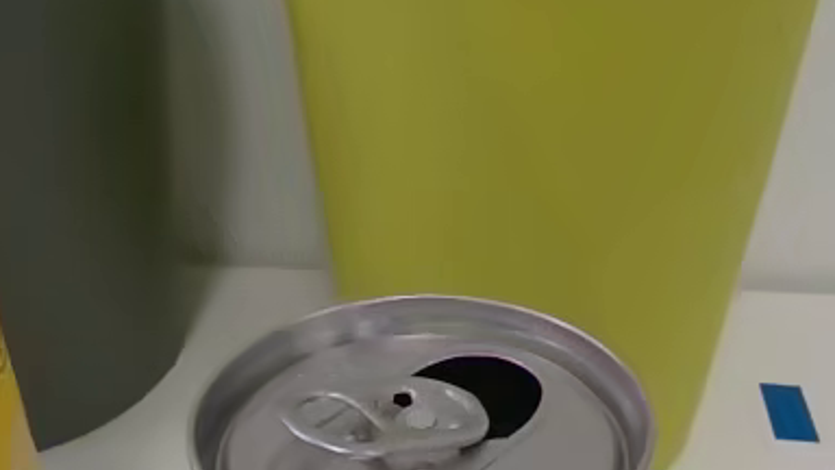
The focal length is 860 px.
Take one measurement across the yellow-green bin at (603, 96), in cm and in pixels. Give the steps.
Real span ≈ 16.8 cm
Edges: (293, 29), (767, 175)
Span in pixels = √((767 - 293)² + (175 - 29)²) = 496 px
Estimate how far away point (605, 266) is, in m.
0.28
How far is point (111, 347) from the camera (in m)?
0.38
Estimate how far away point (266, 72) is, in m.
0.44
